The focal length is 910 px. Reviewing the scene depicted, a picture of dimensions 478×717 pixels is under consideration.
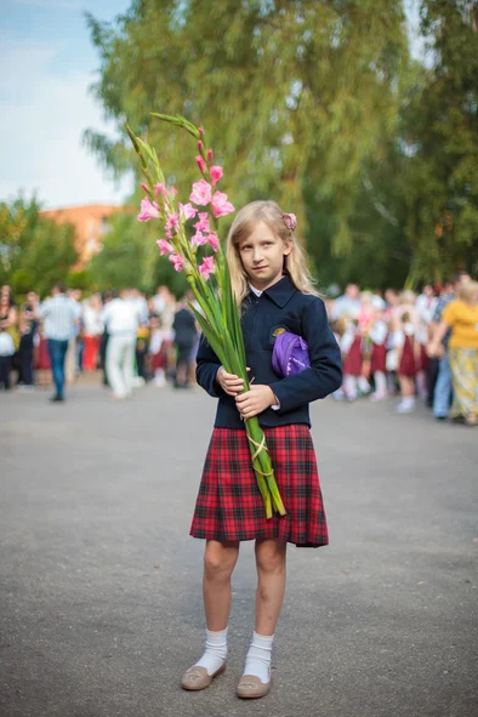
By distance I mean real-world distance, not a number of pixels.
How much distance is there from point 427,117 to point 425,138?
1.20 m

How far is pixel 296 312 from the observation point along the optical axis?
343cm

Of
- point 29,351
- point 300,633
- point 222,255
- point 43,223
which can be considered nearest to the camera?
point 222,255

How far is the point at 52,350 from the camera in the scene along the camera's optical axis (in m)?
16.0

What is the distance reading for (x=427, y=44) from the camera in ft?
69.9

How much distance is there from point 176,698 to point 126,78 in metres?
21.0

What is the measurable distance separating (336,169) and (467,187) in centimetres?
426

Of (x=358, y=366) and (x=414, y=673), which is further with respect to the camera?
(x=358, y=366)

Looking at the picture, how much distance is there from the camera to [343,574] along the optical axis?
15.9 ft

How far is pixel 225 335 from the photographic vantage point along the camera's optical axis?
3.30 m

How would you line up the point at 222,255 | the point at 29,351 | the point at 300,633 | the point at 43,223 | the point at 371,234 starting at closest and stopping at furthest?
the point at 222,255 → the point at 300,633 → the point at 29,351 → the point at 371,234 → the point at 43,223

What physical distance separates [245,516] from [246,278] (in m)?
0.94

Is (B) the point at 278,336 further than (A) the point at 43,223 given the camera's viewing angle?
No

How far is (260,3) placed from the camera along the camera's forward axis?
21526 millimetres

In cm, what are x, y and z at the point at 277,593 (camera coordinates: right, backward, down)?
(14, -342, 89)

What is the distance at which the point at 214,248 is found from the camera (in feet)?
10.8

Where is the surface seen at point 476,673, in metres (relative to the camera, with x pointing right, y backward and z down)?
(0.89, -3.41, 1.19)

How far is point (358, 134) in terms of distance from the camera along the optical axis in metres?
21.9

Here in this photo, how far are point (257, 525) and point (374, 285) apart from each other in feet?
100

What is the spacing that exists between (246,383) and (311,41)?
1998cm

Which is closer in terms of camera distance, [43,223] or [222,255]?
[222,255]

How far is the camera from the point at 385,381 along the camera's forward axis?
17.3 metres

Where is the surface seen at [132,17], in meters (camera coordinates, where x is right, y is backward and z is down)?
(-2.75, -23.45, -8.82)
